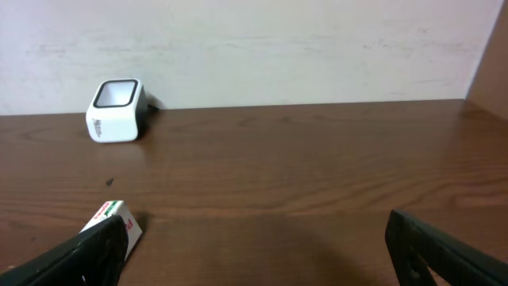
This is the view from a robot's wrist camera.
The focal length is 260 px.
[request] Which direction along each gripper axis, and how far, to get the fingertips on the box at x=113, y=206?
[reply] left by 14.4 cm, down by 10.0 cm, forward by 14.0 cm
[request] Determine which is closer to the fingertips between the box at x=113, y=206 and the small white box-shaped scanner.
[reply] box
